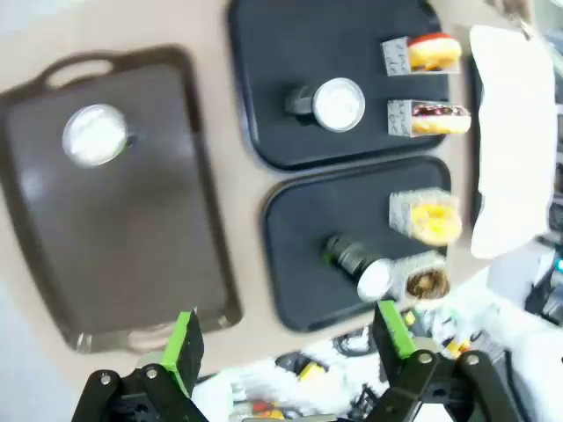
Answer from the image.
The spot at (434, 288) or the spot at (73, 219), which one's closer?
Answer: The spot at (73, 219).
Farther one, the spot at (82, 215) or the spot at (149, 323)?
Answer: The spot at (149, 323).
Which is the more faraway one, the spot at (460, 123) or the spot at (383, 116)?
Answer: The spot at (383, 116).
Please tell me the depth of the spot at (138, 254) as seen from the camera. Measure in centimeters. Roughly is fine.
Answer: 39 centimeters.
